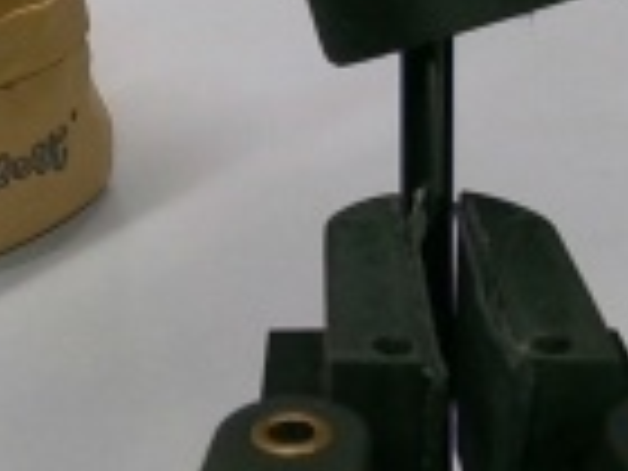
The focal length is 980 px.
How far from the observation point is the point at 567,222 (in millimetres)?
315

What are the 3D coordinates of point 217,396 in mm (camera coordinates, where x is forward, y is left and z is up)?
(261, 26, -43)

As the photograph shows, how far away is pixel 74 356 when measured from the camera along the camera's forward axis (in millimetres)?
271

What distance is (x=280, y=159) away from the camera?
339 millimetres

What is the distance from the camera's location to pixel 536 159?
0.341 m

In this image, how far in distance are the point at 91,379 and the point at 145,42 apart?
174mm

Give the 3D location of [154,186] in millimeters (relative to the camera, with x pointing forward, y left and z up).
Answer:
(327, 53, 17)

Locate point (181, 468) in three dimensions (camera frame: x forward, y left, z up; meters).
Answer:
(0.245, 0.033, -0.058)

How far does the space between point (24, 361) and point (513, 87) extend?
0.686ft

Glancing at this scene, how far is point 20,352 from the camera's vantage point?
27.2 cm

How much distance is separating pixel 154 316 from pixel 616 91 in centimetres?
20.1

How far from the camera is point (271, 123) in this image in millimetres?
354

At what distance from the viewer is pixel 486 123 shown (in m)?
0.355

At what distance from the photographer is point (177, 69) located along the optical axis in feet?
1.246

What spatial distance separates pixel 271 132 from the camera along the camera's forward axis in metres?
0.349

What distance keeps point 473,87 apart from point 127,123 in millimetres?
131
